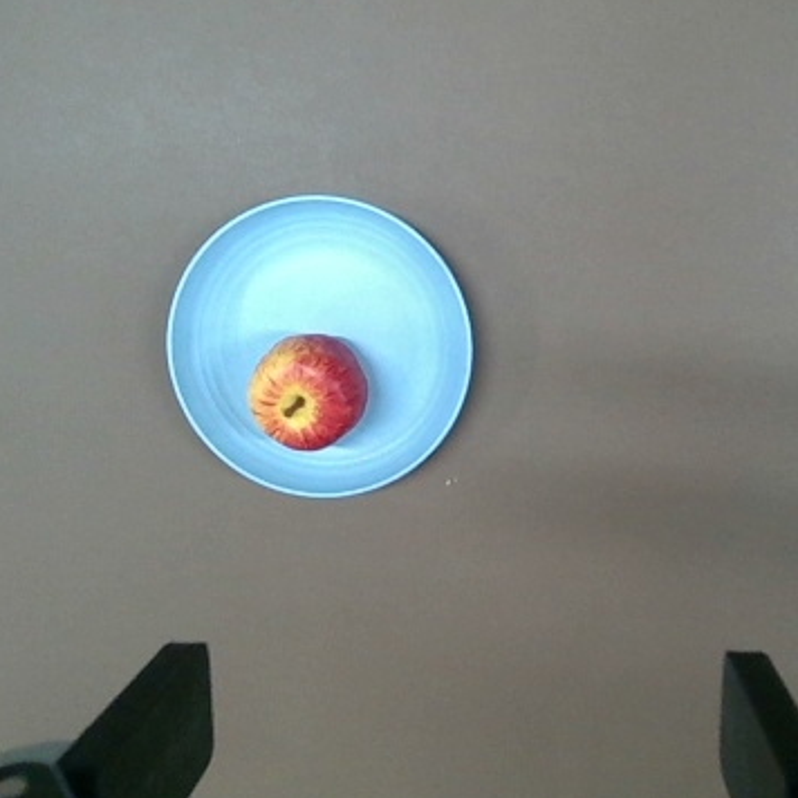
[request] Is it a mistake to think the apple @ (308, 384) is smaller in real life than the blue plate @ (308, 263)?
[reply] no
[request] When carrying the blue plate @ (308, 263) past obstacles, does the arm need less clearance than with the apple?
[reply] no
